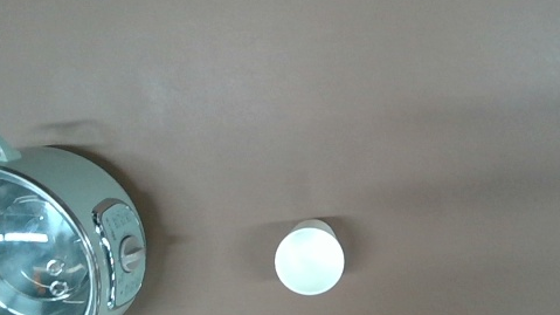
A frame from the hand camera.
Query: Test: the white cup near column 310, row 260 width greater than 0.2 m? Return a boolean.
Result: False
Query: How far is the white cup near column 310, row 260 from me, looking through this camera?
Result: Roughly 0.499 m
